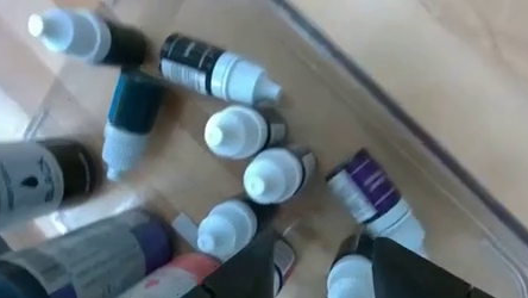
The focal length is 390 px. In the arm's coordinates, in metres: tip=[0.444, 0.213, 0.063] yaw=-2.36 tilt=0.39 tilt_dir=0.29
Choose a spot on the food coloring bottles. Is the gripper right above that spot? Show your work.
Food coloring bottles: pixel (249, 131)
Where the gripper would land: (355, 227)
Offset right in the picture ≈ -0.032 m
Offset up in the picture ≈ 0.035 m
Picture right, in the arm's axes = (cos(yaw), sin(yaw)) = (cos(-2.36), sin(-2.36)) = (-0.710, -0.704)
Picture up, in the arm's axes = (-sin(yaw), cos(yaw)) = (0.704, -0.710)
Move = offset right × picture right + offset up × picture up = -0.032 × (-0.710, -0.704) + 0.035 × (0.704, -0.710) = (0.047, -0.002) m
New position = tip + move = (0.444, 0.213) + (0.047, -0.002) = (0.491, 0.211) m
Distance to move = √(0.047² + (-0.002)²) = 0.047 m
Lined up (within 0.02 m)? 0.047 ≥ 0.02, so no
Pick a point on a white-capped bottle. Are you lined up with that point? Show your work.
White-capped bottle: pixel (351, 284)
Where the gripper would land: (355, 227)
Offset right in the picture ≈ 0.002 m
Offset up in the picture ≈ -0.015 m
Picture right, in the arm's axes = (cos(yaw), sin(yaw)) = (cos(-2.36), sin(-2.36)) = (-0.710, -0.704)
Picture up, in the arm's axes = (-sin(yaw), cos(yaw)) = (0.704, -0.710)
Move = offset right × picture right + offset up × picture up = 0.002 × (-0.710, -0.704) + (-0.015) × (0.704, -0.710) = (-0.012, 0.009) m
New position = tip + move = (0.444, 0.213) + (-0.012, 0.009) = (0.432, 0.222) m
Distance to move = √((-0.012)² + 0.009²) = 0.015 m
Lined up (within 0.02 m)? 0.015 < 0.02, so yes
